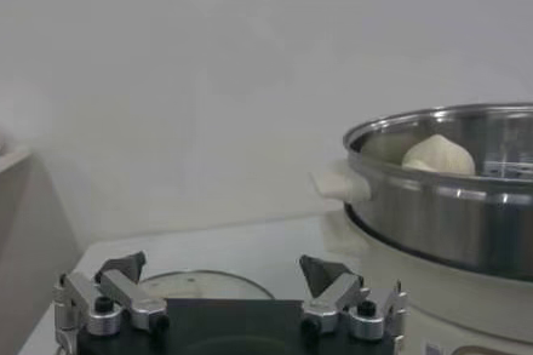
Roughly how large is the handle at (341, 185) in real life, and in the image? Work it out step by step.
Actual size ≈ 3.9 cm
Endpoints: (321, 195), (361, 177)
Size in the image = √((361 - 321)² + (195 - 177)²) = 44 px
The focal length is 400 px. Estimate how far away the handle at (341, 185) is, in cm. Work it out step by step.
Distance = focal length · actual size / size in the image = 400 · 3.9 / 44 = 35.5 cm
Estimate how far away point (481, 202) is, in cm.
26.6
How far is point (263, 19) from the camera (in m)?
0.670
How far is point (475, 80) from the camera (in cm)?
68.2
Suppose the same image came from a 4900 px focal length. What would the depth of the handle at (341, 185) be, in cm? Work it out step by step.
Distance = focal length · actual size / size in the image = 4900 · 3.9 / 44 = 434.3 cm
